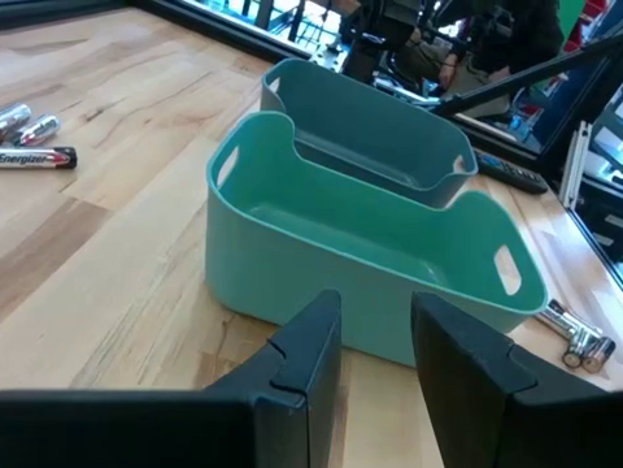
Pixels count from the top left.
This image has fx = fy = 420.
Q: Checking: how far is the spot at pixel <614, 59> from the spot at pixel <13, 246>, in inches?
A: 35.3
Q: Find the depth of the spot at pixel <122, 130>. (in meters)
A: 0.353
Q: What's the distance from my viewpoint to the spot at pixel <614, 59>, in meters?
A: 0.706
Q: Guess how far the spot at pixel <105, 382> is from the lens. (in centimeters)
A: 19.4
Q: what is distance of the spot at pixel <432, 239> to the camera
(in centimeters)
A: 35.7
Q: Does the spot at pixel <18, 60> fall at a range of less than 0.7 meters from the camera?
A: yes
